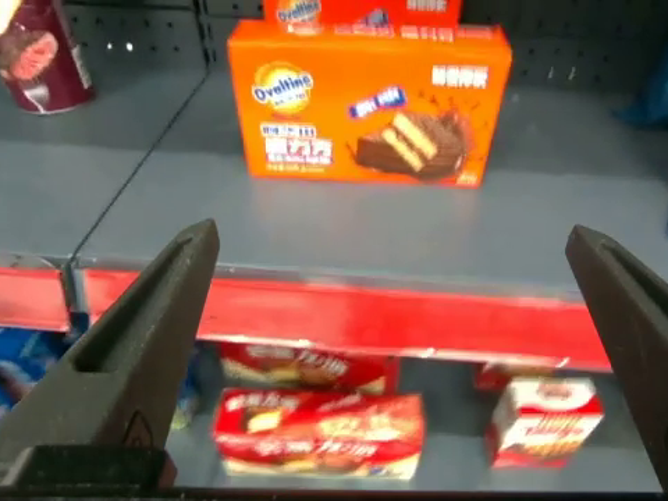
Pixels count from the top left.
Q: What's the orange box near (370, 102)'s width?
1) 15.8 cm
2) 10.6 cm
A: 2
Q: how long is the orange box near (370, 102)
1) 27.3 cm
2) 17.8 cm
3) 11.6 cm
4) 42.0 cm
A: 2
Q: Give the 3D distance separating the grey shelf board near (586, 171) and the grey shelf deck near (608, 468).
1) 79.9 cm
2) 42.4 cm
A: 2
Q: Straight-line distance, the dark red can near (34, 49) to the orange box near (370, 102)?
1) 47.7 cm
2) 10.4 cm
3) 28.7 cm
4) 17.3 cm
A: 3
